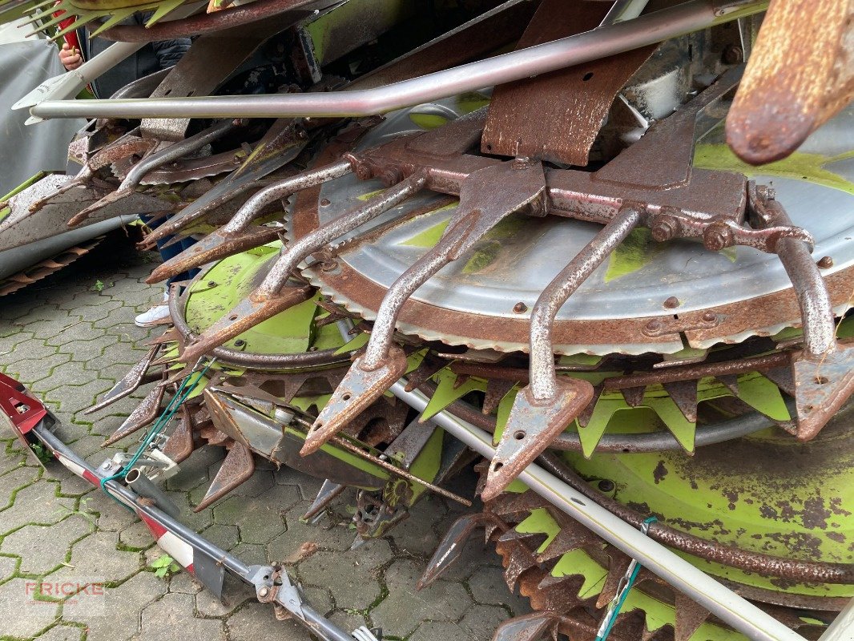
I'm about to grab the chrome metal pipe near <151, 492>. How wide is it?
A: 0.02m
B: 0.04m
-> B
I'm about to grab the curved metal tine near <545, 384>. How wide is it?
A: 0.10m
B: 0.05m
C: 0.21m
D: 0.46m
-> A
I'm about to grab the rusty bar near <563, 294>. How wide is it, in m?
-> 0.04m.
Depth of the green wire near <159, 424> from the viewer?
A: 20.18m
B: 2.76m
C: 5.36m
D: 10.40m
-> B
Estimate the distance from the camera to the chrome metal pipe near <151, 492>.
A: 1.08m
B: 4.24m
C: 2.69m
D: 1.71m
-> C
